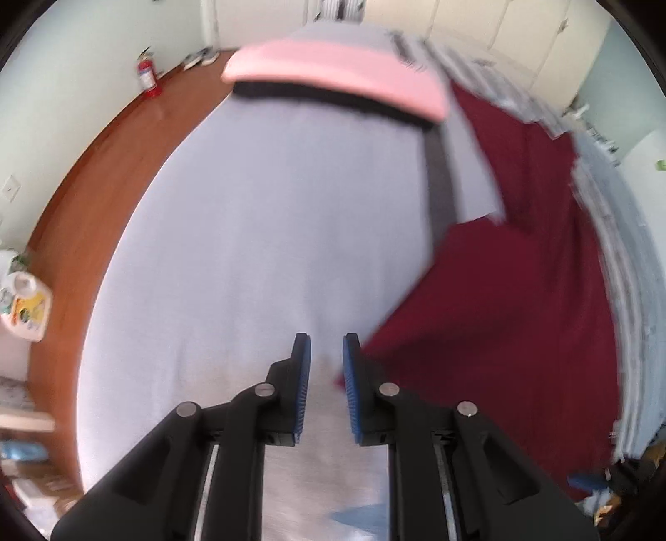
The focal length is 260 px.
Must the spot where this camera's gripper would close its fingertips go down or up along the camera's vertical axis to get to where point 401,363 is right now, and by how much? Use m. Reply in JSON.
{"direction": "down", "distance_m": 0.031}

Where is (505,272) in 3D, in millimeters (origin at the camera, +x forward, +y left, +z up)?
(207, -172, -2)

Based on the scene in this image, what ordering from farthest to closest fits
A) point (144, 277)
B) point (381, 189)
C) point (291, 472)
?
point (381, 189) > point (144, 277) > point (291, 472)

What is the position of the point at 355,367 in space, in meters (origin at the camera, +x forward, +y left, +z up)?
(0.089, -0.009, -0.036)

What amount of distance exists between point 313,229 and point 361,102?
22.3 centimetres

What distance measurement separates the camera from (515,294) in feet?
0.649

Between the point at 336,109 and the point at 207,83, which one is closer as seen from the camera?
the point at 336,109

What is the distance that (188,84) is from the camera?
1237mm

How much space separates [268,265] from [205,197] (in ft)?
0.327

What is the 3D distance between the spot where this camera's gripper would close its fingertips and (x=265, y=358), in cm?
6.4

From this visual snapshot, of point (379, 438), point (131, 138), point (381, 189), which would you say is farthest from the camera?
point (131, 138)

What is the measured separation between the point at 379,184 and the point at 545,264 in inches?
8.70

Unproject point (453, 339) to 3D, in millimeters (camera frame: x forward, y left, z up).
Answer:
(176, -96, -54)

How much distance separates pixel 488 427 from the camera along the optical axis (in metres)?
0.053

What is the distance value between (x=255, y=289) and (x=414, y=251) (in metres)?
0.135

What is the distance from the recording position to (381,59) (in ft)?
0.982

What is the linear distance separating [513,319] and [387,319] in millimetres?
128

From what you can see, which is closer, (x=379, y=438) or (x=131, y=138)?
(x=379, y=438)

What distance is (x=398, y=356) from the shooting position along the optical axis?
0.168 m

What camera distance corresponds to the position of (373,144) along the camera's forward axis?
267 millimetres

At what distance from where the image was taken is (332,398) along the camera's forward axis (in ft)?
0.533

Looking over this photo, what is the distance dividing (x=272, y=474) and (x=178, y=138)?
1.433 meters

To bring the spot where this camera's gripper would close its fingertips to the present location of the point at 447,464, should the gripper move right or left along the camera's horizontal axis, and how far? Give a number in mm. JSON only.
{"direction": "right", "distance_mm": 35}

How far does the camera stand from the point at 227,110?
28.0 cm

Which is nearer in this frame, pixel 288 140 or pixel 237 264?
pixel 237 264

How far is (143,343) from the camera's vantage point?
16.2 cm

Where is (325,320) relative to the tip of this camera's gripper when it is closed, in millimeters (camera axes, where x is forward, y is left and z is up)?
(51, 3, -2)
